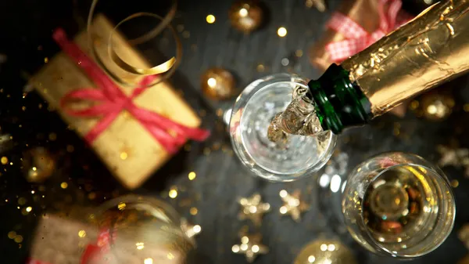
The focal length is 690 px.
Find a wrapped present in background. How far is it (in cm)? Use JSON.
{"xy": [117, 106], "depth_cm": 54.2}
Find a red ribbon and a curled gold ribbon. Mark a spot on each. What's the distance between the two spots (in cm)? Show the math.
Red ribbon: at (119, 103), depth ≈ 54.2 cm
Curled gold ribbon: at (140, 39), depth ≈ 53.9 cm
Difference across the image ≈ 5.3 cm
Depth difference = 54.2 − 53.9 = 0.3 cm
Distance = √(difference across the image² + depth difference²) = √(5.3² + 0.3²) = 5.3 cm
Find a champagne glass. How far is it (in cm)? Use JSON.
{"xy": [399, 205], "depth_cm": 51.1}
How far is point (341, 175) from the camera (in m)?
0.54
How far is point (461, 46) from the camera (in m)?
0.36
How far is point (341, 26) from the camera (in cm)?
53.6
